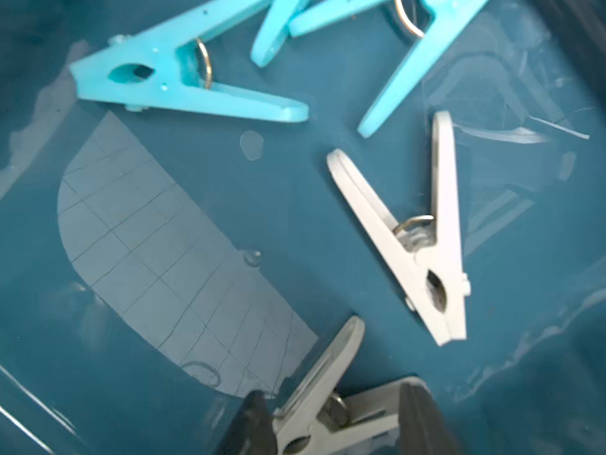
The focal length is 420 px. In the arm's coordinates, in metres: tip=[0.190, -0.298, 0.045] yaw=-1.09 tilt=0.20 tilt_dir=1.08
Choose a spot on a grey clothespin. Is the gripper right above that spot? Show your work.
Grey clothespin: pixel (317, 419)
Where the gripper would land: (332, 322)
Error right in the picture ≈ -0.004 m
Error up in the picture ≈ -0.026 m
Picture right, in the arm's axes = (cos(yaw), sin(yaw)) = (cos(-1.09), sin(-1.09)) = (0.462, -0.887)
Picture up, in the arm's axes = (-sin(yaw), cos(yaw)) = (0.887, 0.462)
Move = error right × picture right + error up × picture up = -0.004 × (0.462, -0.887) + (-0.026) × (0.887, 0.462) = (-0.025, -0.008) m
Goal = tip + move = (0.190, -0.298) + (-0.025, -0.008) = (0.165, -0.306) m
Length of the move = √((-0.025)² + (-0.008)²) = 0.026 m
Lined up (within 0.02 m)? 0.026 ≥ 0.02, so no
